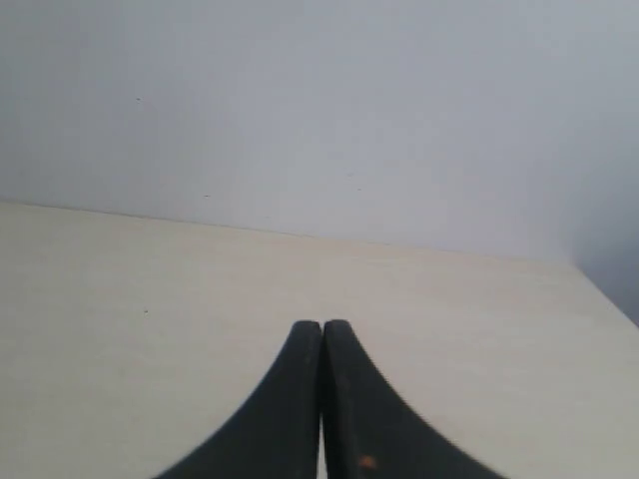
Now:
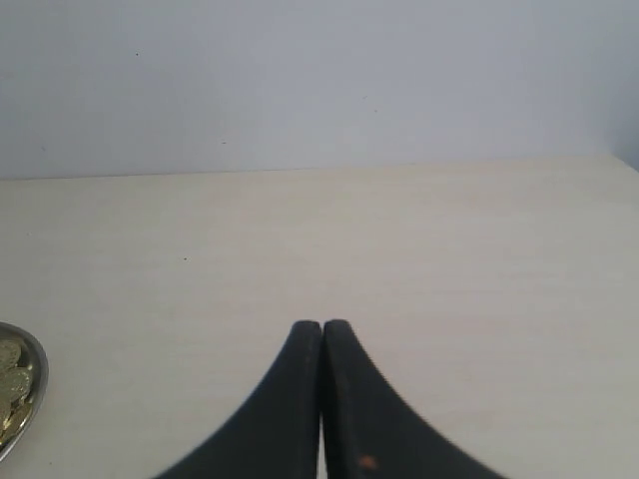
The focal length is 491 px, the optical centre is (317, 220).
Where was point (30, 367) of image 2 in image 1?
out of view
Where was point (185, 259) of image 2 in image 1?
[151, 312]
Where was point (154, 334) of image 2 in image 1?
[106, 391]
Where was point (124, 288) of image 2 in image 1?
[83, 335]
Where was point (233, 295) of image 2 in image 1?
[195, 359]
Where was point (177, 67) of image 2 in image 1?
[178, 118]
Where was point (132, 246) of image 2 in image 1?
[99, 290]
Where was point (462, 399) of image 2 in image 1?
out of view
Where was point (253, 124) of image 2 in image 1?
[242, 183]
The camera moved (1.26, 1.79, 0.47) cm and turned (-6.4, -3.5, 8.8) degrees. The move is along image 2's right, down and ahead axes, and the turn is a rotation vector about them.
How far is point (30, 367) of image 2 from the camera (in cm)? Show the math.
In image 1: out of view, so can't triangulate
Estimated depth: about 36.9 cm
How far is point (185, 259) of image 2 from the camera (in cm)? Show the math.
In image 1: (151, 312)
Lens distortion: small
Corrected for the turn = (151, 312) rotated by (6.4, 3.5, -8.8) degrees = (197, 276)
Disparity in y = 276 - 259 = 17 px
Pixels from centre = 276 - 220 = 56 px
Depth = (focal length * move down - pixels from centre * move ahead) / disparity = (491 * 1.79 - 56 * 0.47) / 17 = (878.89 - 26.32) / 17 = 852.57 / 17 = 50.2 cm
